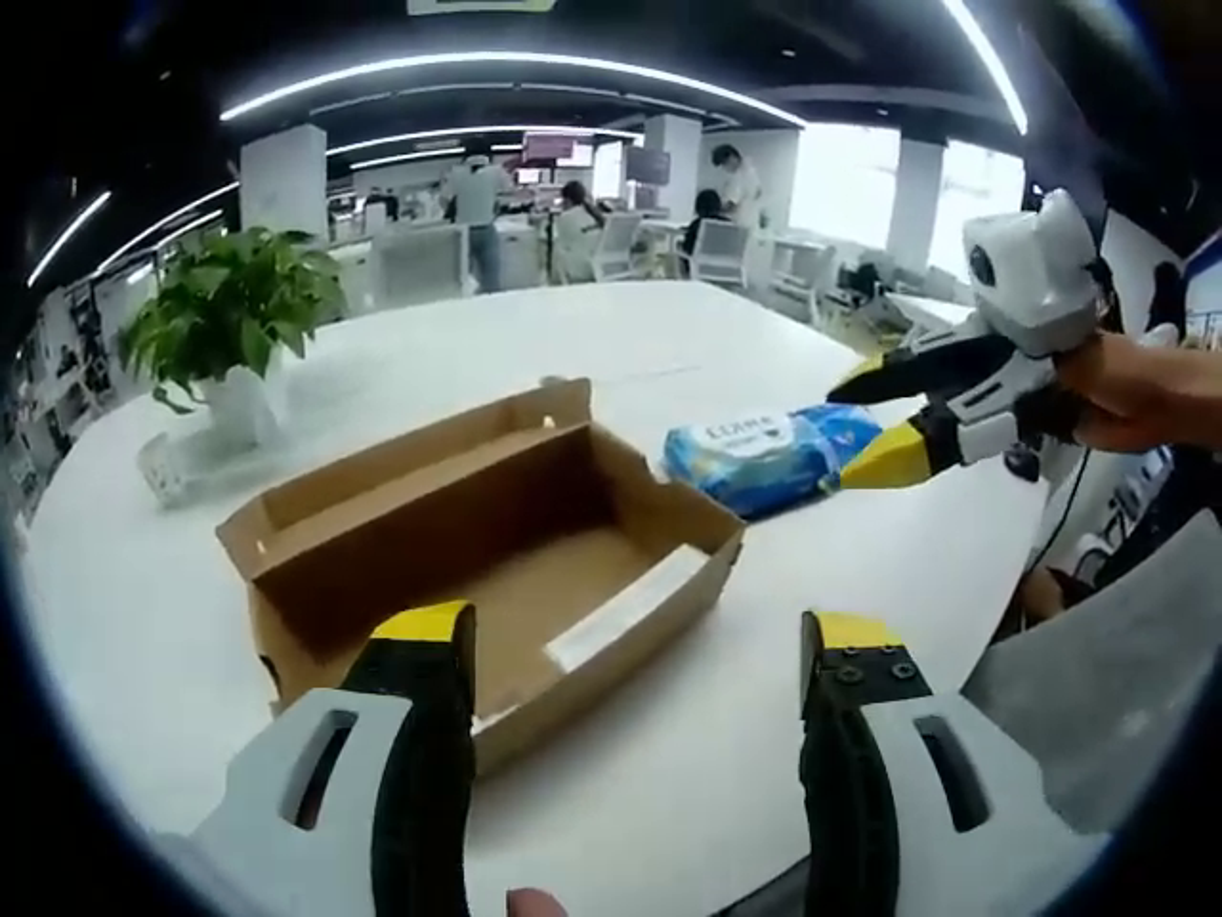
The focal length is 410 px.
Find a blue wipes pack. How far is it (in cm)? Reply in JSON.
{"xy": [766, 463], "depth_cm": 35.1}
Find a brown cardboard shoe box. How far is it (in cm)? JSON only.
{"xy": [510, 507], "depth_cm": 29.5}
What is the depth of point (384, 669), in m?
0.07
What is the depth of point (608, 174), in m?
4.42
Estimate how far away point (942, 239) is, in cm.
320.6
